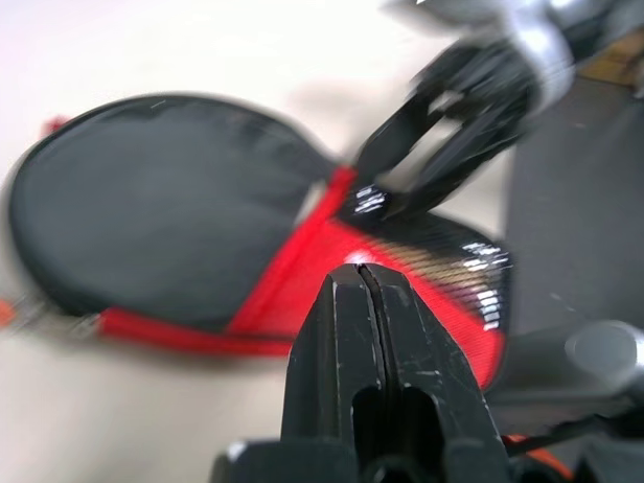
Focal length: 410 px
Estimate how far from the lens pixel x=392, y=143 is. 25.2 cm
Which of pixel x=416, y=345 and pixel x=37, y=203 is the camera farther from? pixel x=37, y=203
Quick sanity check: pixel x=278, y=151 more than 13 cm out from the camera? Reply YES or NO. YES
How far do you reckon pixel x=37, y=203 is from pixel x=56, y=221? 1.6 cm
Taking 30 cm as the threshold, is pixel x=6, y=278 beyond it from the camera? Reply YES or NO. NO
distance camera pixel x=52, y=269 18.4 cm
